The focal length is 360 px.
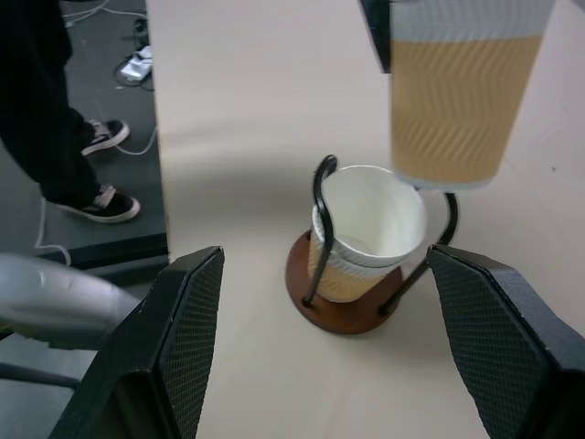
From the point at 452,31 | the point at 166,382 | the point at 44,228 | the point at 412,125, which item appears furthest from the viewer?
the point at 44,228

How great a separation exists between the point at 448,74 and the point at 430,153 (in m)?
0.037

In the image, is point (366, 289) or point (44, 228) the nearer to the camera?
point (366, 289)

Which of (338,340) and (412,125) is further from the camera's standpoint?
(338,340)

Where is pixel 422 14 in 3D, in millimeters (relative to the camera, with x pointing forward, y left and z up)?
(141, -53, 81)

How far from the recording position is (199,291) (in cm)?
8.0

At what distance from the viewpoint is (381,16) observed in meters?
0.161

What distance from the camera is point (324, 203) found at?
0.213 metres

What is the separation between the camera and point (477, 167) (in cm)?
17.0

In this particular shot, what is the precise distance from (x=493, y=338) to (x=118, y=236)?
1209 mm

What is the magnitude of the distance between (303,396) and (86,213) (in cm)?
107.5

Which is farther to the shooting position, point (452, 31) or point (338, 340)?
point (338, 340)

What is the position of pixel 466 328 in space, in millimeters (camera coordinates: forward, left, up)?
(83, -41, -25)

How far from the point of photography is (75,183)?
3.409 ft

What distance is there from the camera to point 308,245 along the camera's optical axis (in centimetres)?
32.9

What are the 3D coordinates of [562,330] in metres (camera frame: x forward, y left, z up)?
(0.063, -0.048, -0.020)

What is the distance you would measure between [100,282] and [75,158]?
0.692m

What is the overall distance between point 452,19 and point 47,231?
1.277 meters

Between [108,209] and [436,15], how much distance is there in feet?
3.840

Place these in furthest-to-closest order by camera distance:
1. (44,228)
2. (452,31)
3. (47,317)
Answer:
(44,228) > (47,317) > (452,31)

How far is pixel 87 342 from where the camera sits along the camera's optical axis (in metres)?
0.478

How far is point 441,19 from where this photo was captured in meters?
0.138

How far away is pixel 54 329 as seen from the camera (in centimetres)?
44.0
